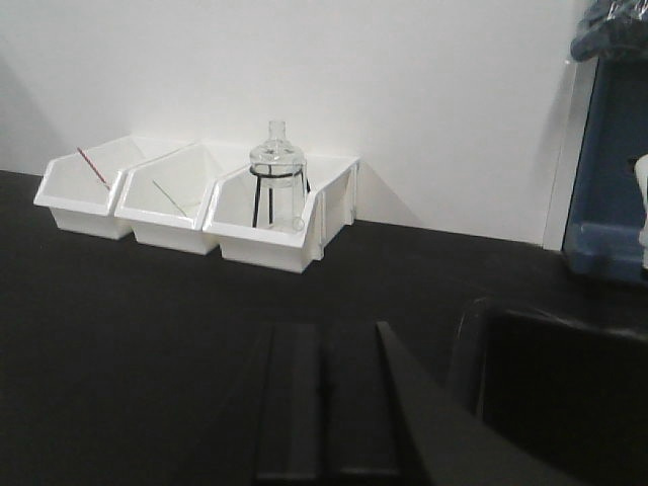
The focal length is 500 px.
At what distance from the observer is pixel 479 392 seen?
0.505 meters

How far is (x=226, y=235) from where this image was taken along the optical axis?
70.0 centimetres

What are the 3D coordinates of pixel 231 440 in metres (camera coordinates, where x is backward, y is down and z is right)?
(-0.076, 0.032, -0.014)

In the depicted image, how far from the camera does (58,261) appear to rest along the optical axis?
74.7cm

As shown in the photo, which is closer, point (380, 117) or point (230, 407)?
point (230, 407)

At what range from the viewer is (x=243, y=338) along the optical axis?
0.580 metres

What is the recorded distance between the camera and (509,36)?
26.89 inches

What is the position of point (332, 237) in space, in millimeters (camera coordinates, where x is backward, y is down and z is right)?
(-799, 14, 14)

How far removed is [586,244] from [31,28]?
3.375 ft

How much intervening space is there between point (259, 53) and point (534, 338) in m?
0.591

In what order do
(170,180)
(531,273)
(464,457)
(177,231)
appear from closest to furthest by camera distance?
(464,457) → (531,273) → (177,231) → (170,180)

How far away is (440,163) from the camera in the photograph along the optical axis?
78.5cm

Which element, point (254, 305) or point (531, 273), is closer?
point (254, 305)

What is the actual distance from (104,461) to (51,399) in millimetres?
112

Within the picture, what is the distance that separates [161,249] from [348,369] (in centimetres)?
73.5

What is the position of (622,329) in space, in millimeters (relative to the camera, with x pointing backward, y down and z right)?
(-566, 113, 335)

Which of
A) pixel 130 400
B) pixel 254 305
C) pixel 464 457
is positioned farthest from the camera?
pixel 254 305

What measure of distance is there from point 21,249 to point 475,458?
859 mm

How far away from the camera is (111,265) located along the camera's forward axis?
738mm

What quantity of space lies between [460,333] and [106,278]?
48.3 cm

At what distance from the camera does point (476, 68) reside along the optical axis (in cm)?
71.3

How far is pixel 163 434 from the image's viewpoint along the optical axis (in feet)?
1.492

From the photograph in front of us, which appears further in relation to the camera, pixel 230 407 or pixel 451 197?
pixel 451 197
